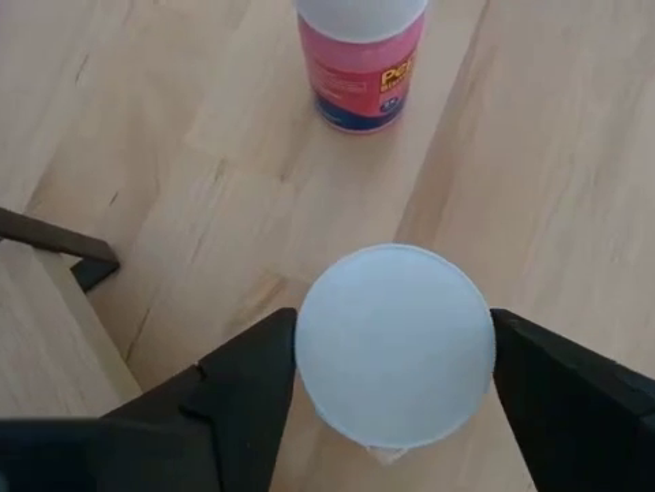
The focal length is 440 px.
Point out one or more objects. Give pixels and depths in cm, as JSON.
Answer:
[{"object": "white-capped bottle", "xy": [395, 339], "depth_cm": 9.8}]

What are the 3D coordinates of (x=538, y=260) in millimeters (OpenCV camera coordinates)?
(80, 5, 162)

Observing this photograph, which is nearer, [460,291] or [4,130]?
[460,291]

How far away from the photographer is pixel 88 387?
119mm

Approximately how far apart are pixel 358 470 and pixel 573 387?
0.345 ft

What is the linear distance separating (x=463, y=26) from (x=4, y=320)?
0.191 metres

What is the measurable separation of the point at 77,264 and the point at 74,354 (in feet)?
0.165

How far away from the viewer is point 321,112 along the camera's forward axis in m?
0.173

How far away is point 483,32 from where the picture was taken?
18.0 centimetres

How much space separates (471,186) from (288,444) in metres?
0.117

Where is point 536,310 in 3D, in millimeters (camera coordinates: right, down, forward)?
(78, 24, 159)

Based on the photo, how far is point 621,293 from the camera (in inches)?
6.20

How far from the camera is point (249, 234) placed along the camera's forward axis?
17.1 centimetres

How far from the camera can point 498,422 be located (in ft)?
0.501

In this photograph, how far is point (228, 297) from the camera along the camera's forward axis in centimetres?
16.7

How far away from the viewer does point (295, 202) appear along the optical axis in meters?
0.172

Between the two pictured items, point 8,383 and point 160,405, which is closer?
point 160,405
